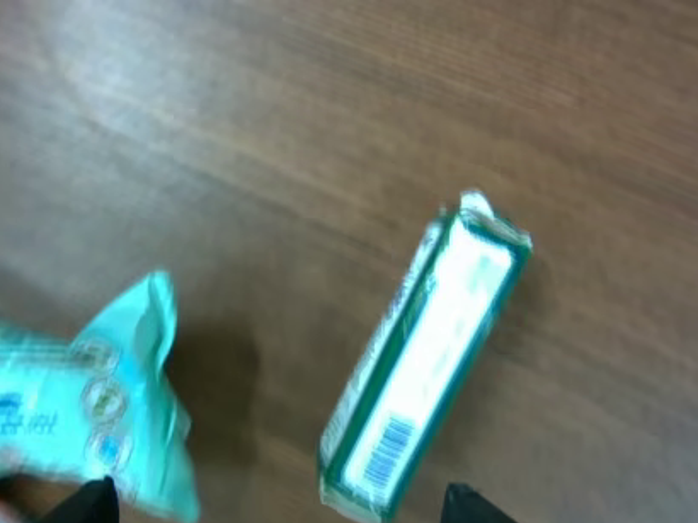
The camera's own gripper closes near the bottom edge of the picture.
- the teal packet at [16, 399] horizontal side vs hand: Left.
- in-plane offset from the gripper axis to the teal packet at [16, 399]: 0.082 metres to the left; 0.027 metres down.
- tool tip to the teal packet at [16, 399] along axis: 0.072 metres.
